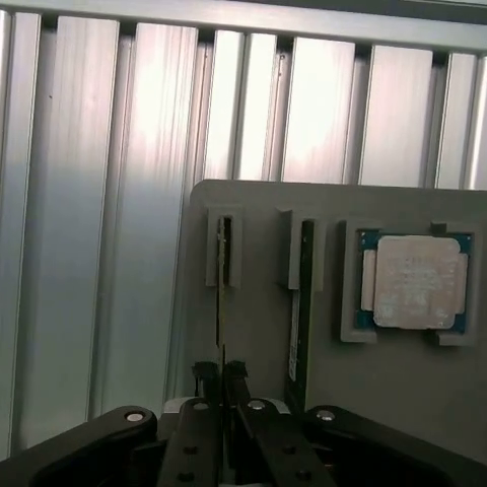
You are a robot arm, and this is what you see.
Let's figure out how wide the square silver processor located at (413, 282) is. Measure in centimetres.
4.0

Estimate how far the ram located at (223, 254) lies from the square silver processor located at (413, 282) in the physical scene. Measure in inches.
3.5

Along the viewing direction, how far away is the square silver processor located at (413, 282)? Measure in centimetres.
18.2

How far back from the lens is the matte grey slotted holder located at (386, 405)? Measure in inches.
7.7

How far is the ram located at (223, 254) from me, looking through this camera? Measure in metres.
0.173

